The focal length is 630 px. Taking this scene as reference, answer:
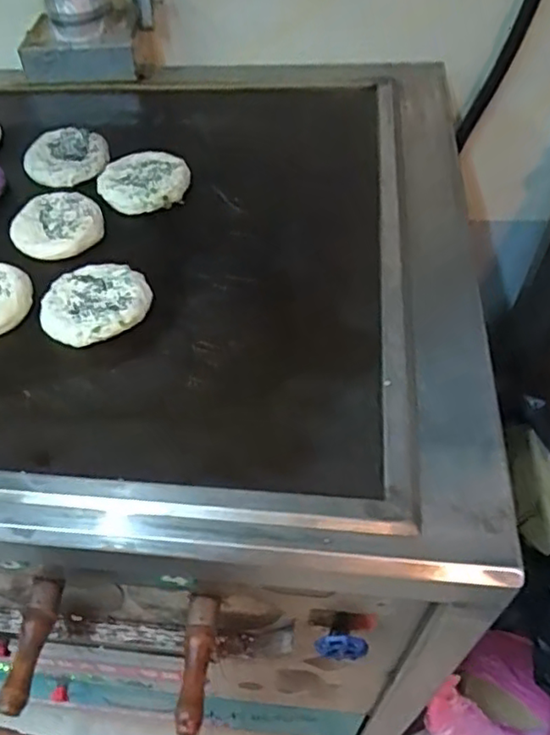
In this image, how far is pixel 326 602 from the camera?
619 millimetres

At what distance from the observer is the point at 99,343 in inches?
27.65

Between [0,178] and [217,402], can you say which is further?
[0,178]

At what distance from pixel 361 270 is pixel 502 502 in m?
0.326

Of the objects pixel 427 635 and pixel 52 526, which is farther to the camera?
pixel 427 635

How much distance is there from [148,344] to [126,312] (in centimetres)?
4.4

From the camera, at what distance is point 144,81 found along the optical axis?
3.746ft

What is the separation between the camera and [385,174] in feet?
2.885

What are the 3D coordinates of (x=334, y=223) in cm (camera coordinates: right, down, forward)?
(7.0, -17.2, 82.4)

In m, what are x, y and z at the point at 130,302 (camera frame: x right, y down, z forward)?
(-0.166, -0.071, 0.717)

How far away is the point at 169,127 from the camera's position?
3.425 feet

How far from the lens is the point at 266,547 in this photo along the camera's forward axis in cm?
53.3

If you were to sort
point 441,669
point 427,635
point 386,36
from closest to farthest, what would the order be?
point 427,635 < point 441,669 < point 386,36

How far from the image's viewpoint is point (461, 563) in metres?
0.528

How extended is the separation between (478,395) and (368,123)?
480mm

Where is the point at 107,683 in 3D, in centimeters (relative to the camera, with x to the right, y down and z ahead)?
(-27.9, 52.6, 96.7)

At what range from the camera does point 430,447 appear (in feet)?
2.003

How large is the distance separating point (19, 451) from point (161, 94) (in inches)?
28.72

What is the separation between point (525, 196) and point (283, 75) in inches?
22.24

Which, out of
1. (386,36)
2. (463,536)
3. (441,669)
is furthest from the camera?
(386,36)

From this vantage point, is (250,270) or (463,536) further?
(250,270)

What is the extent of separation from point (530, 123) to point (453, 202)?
48.1 centimetres

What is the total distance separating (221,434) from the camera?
63.3cm
